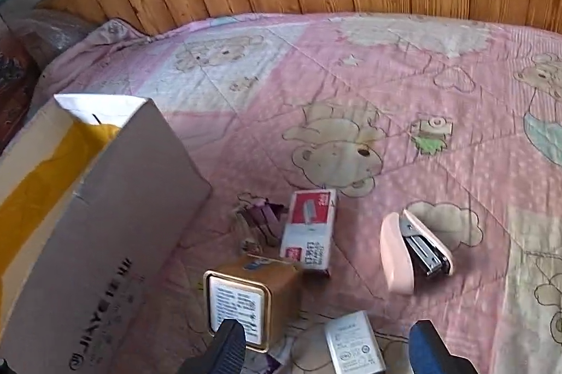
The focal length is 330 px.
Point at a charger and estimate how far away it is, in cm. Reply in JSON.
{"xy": [355, 355], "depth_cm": 18.7}
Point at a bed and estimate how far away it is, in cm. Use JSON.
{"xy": [517, 114], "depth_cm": 25.1}
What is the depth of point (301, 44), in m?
0.376
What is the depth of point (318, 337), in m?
0.204
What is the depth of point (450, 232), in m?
0.217
